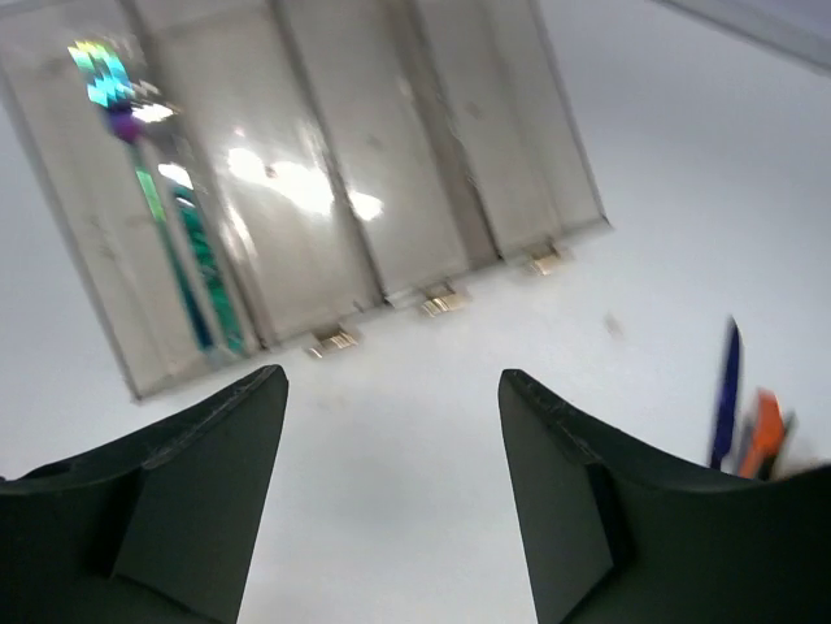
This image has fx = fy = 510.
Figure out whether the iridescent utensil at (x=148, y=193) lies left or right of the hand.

left

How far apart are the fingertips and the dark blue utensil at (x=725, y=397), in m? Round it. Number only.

0.39

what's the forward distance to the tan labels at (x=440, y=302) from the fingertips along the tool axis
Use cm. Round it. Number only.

17

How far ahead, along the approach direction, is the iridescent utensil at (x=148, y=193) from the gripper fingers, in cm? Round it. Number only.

20

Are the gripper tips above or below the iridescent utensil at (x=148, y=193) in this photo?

below

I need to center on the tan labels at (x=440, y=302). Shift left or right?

right

